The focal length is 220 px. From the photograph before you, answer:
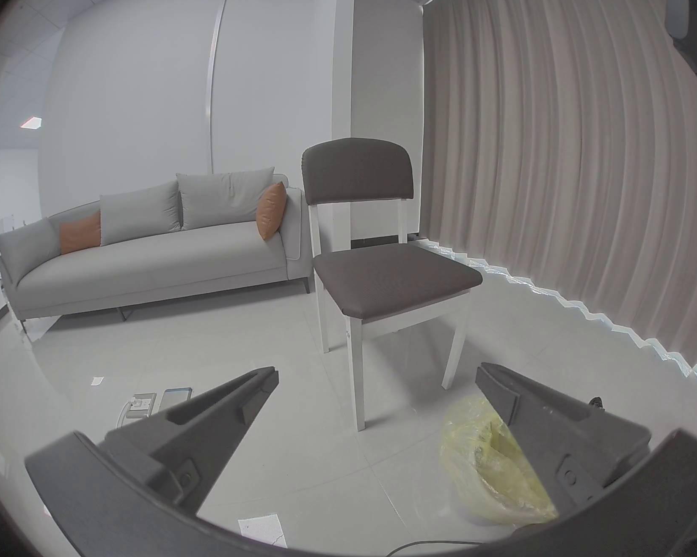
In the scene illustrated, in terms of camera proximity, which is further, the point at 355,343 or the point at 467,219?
the point at 467,219

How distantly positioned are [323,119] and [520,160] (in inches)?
56.04

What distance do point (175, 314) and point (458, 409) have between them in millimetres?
1470

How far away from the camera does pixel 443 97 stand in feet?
5.226

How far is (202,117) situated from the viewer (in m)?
1.304

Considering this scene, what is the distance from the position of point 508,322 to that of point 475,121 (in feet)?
5.353

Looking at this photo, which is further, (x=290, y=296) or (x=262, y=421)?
(x=290, y=296)

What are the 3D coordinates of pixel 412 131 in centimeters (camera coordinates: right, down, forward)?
(64.8, -153.7, 192.8)

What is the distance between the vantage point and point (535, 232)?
1.210 m

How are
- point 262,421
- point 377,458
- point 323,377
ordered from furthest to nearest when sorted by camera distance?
point 323,377
point 262,421
point 377,458

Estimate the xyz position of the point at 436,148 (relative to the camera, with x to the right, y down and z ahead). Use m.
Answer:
(0.876, -1.310, 1.873)

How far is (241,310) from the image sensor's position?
1204mm

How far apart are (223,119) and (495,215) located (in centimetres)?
233.0

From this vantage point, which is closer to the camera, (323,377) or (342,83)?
(323,377)

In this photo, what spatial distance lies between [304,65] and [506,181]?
185.3cm

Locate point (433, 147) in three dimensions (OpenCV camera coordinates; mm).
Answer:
(860, -1359, 1929)

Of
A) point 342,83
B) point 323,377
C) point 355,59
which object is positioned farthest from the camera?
point 355,59

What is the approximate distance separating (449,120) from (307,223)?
1.731 meters

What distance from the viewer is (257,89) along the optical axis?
1341 millimetres

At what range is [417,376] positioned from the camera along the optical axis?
0.757 meters

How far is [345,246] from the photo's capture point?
137.8 centimetres

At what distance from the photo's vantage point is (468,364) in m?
0.774

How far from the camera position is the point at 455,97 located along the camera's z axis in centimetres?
146.9
